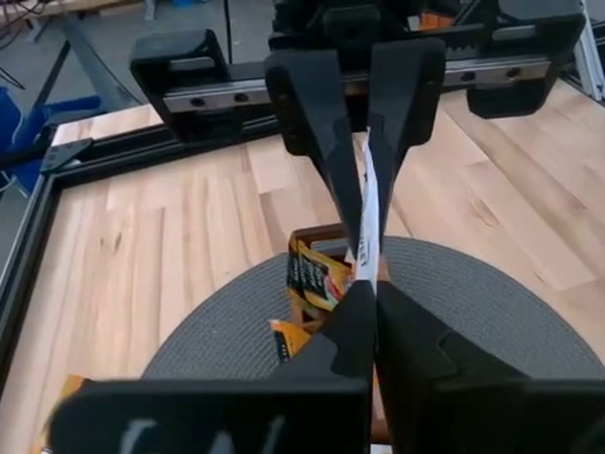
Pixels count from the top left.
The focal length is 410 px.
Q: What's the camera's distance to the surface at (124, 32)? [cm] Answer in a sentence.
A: From the lens, the surface at (124, 32) is about 325.0 cm away.
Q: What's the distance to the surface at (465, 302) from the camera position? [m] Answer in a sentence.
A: The range from the camera to the surface at (465, 302) is 0.344 m.
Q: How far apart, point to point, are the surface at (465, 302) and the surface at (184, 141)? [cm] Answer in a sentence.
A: Measured in 3D, the distance from the surface at (465, 302) to the surface at (184, 141) is 26.4 cm.
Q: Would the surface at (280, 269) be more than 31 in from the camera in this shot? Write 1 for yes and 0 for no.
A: 0
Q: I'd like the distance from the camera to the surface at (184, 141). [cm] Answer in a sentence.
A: The camera sees the surface at (184, 141) at a depth of 21.2 cm.
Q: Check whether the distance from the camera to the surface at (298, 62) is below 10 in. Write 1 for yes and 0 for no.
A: 1
